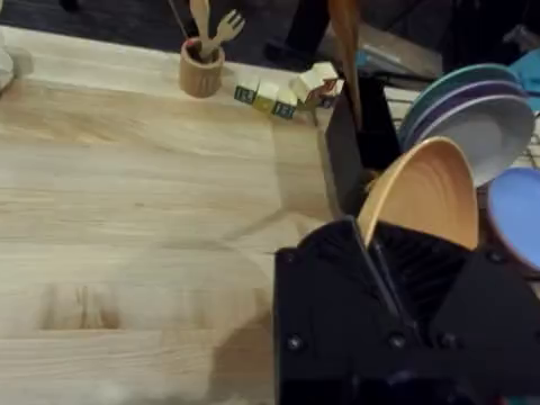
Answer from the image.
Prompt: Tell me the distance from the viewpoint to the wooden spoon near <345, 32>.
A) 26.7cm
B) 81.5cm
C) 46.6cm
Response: C) 46.6cm

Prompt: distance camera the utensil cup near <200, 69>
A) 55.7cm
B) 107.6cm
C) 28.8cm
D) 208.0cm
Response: A) 55.7cm

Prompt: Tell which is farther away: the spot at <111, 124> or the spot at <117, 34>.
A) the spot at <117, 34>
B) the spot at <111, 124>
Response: A) the spot at <117, 34>

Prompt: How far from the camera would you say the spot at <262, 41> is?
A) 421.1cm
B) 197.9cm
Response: B) 197.9cm

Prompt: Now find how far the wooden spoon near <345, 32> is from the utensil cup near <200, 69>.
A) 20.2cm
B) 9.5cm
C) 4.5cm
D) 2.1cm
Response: A) 20.2cm

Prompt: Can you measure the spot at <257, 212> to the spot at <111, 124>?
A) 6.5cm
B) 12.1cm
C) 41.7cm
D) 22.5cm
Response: D) 22.5cm

